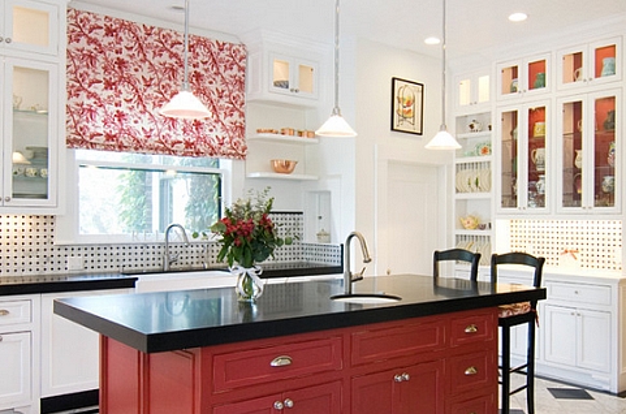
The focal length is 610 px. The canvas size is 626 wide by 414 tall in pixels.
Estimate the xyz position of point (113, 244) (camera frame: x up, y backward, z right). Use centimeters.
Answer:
(-30, -487, -156)

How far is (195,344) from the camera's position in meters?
2.20

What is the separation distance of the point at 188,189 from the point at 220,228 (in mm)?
2541

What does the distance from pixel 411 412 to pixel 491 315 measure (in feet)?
2.58

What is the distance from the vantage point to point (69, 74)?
15.3ft

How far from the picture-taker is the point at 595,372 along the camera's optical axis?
184 inches

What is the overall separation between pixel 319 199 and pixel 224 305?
312cm

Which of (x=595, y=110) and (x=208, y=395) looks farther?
(x=595, y=110)

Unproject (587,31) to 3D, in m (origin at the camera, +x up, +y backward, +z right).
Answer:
(1.43, -5.01, 2.25)

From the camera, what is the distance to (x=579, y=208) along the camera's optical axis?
4982 millimetres

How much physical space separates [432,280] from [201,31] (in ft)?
9.79

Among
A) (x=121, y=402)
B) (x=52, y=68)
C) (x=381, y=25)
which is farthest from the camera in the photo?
(x=381, y=25)

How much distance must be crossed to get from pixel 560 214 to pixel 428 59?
2.02 m

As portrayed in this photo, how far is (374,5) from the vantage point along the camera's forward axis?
4.70m

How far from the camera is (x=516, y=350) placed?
5440 mm

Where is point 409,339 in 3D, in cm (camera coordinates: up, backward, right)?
(-65, -297, 48)

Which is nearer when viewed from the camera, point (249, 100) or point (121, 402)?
point (121, 402)

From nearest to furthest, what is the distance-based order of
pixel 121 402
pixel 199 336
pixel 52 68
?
pixel 199 336 → pixel 121 402 → pixel 52 68

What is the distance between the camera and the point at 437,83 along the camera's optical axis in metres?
6.12

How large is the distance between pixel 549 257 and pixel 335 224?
78.3 inches

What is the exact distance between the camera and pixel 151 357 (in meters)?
2.67

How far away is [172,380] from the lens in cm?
248

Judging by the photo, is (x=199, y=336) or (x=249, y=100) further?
(x=249, y=100)
